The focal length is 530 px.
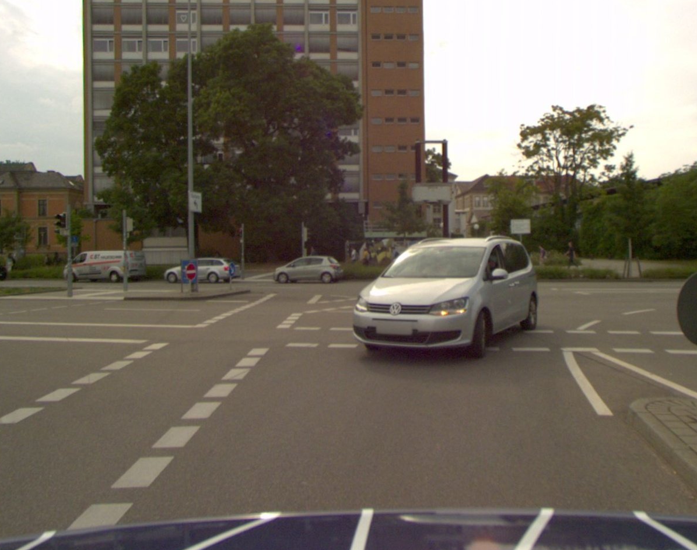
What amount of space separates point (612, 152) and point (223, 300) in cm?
4708

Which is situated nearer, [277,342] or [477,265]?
[477,265]

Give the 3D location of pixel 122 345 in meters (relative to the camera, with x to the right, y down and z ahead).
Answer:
(-3.99, 1.22, 9.66)

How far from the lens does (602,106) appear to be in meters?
55.3

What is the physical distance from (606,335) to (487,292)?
330cm

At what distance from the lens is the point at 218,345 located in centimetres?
936

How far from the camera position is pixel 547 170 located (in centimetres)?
6012

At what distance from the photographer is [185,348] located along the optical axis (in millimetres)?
9133

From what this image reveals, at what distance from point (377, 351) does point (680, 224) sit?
33.0 metres

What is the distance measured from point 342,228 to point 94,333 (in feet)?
123

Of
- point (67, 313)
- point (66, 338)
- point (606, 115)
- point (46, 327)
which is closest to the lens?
point (66, 338)

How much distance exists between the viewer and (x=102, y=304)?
18.4 meters

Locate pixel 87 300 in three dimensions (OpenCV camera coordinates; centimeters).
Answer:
(-947, 88, 1980)

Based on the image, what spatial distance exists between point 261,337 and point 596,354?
5862mm

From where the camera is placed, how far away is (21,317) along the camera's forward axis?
1469 centimetres

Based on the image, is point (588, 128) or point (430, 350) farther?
point (588, 128)

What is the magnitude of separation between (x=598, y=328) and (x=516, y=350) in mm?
3111

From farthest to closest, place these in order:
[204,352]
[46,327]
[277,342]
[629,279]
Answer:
1. [629,279]
2. [46,327]
3. [277,342]
4. [204,352]

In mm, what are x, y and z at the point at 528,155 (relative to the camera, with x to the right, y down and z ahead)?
(19129, -12710, 54830)

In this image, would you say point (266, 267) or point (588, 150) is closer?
point (266, 267)

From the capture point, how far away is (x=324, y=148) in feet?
142

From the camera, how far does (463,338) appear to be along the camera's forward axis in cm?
692

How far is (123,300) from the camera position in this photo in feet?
64.4
